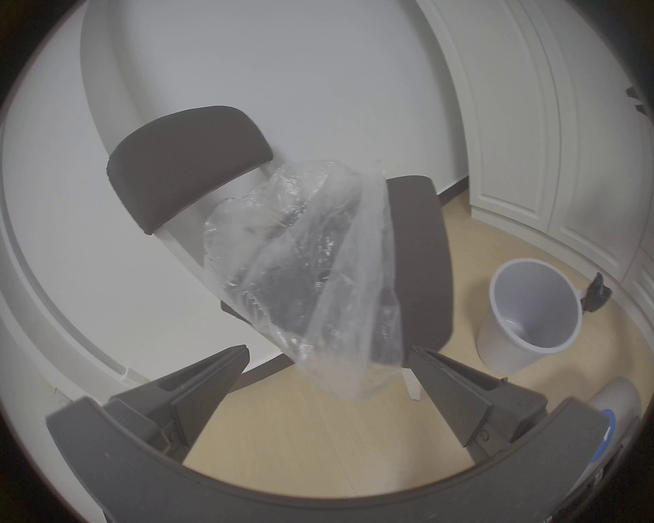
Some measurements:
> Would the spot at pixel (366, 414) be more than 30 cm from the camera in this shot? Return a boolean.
true
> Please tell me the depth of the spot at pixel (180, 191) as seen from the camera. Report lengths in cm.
approx. 25.0 cm
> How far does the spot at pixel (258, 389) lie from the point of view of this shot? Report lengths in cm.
approx. 57.1 cm
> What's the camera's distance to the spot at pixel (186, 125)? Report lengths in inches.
approx. 9.6 in
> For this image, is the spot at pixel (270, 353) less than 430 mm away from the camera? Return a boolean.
false
